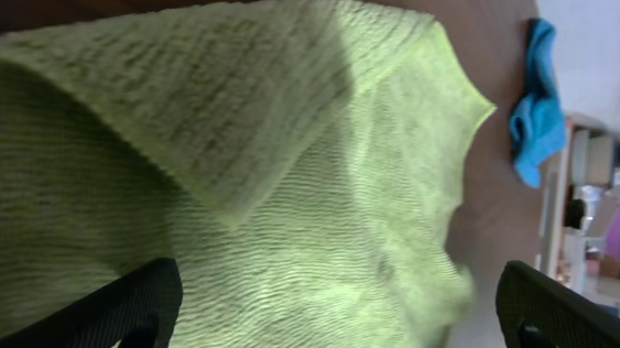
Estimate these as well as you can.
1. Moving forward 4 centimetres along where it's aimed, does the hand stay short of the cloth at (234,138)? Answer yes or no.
No.
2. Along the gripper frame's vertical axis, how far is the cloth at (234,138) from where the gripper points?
Up 3.2 centimetres.
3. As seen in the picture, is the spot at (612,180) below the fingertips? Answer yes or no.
No.
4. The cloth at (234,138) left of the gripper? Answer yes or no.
Yes.
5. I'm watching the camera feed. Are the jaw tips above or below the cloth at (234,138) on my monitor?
Below.
